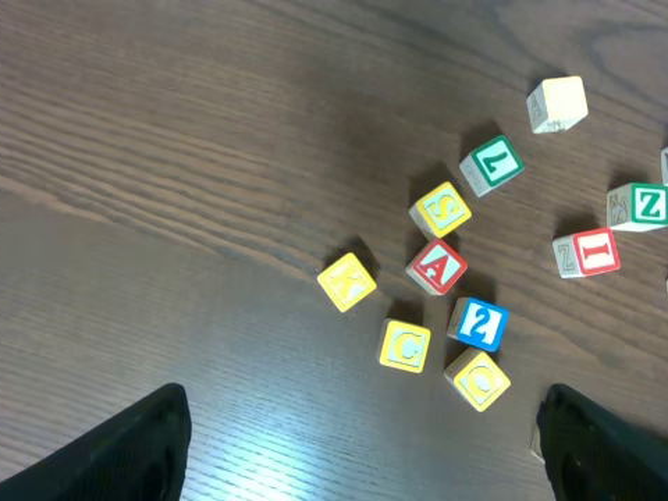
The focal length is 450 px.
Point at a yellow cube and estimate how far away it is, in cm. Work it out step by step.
Pixel: (347, 283)
Opposite edges: (333, 263), (359, 299)
Apparent size = sqrt((359 - 333)**2 + (299 - 263)**2) = 44 px
True size ~ 3.0 cm
Distance = focal length * true size / apparent size = 450 * 3.0 / 44 = 30.7 cm
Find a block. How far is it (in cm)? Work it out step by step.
Pixel: (557, 99)
Opposite edges: (552, 78), (562, 130)
Apparent size = sqrt((562 - 552)**2 + (130 - 78)**2) = 53 px
True size ~ 3.9 cm
Distance = focal length * true size / apparent size = 450 * 3.9 / 53 = 33.1 cm
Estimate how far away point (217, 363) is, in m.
0.33
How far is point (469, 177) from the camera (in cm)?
34.1
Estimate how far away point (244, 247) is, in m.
0.33
